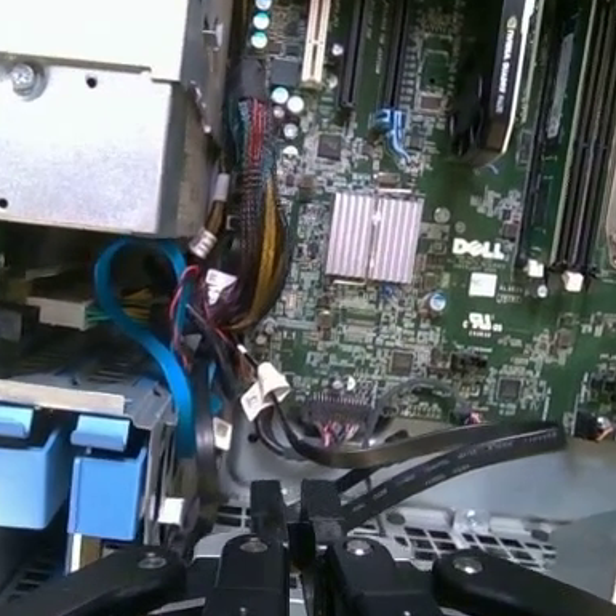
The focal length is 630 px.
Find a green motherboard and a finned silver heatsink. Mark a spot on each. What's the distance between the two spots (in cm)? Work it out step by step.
Green motherboard: pixel (528, 346), depth ~ 32.6 cm
Finned silver heatsink: pixel (375, 229), depth ~ 31.2 cm
Difference in the image plane ~ 10.1 cm
Depth difference = 32.6 - 31.2 = 1.4 cm
Total distance = sqrt(difference in the image plane**2 + depth difference**2) = sqrt(10.1**2 + 1.4**2) = 10.2 cm
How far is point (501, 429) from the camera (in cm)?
33.3
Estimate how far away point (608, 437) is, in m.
0.326
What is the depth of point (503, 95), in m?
0.241
